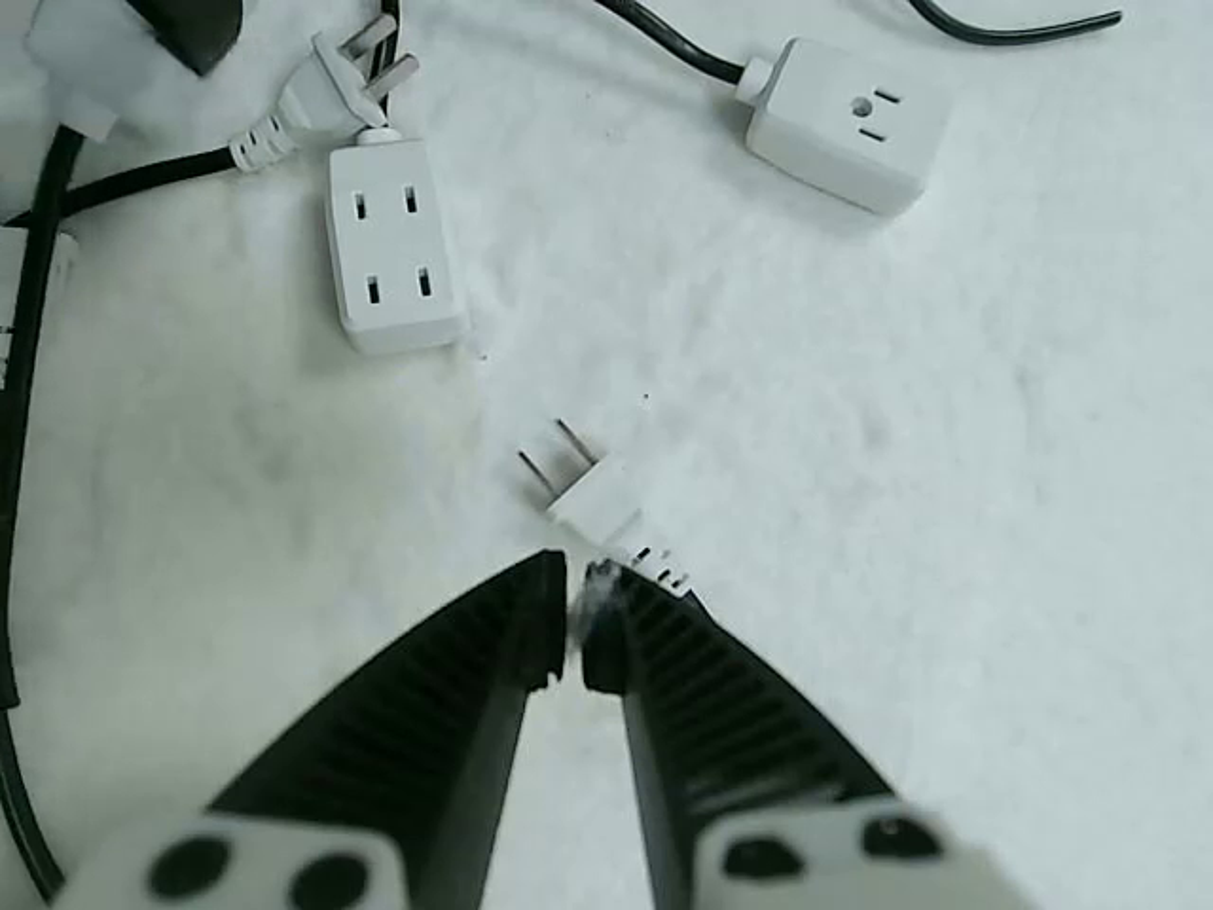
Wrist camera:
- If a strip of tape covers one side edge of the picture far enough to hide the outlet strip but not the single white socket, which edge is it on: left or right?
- Left
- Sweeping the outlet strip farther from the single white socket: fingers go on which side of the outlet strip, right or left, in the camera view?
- Right
